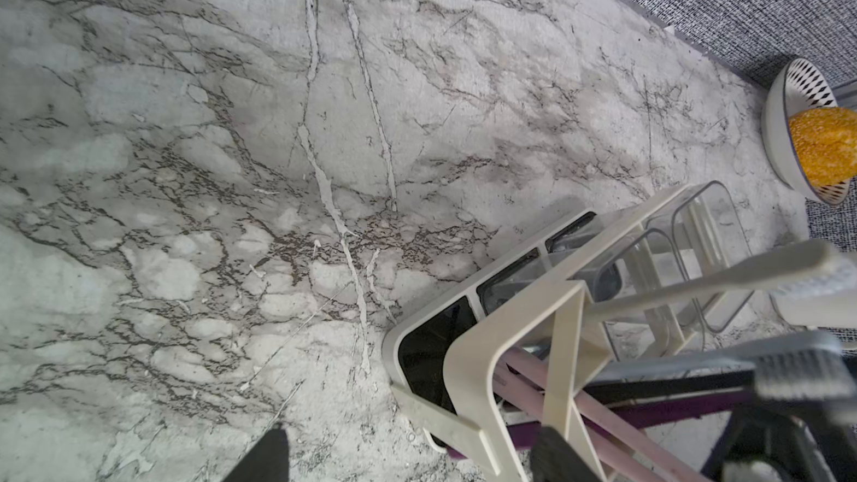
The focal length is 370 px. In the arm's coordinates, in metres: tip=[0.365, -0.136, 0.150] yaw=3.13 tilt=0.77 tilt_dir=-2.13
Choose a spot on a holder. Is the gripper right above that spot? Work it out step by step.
Holder: at (515, 312)
Going straight down, the gripper lands at: (299, 367)
Gap right in the picture ≈ 0.078 m
Gap up in the picture ≈ 0.031 m
Picture right, in the arm's axes = (cos(yaw), sin(yaw)) = (cos(3.13), sin(3.13)) = (-1.000, 0.012)
Picture up, in the arm's axes = (-sin(yaw), cos(yaw)) = (-0.012, -1.000)
Move = gap right * picture right + gap up * picture up = 0.078 * (-1.000, 0.012) + 0.031 * (-0.012, -1.000) = (-0.078, -0.030) m
Target = tip + move = (0.365, -0.136) + (-0.078, -0.030) = (0.287, -0.166) m
Distance to move = sqrt((-0.078)^2 + (-0.030)^2) = 0.084 m
Lined up (within 0.02 m)? 0.084 >= 0.02, so no
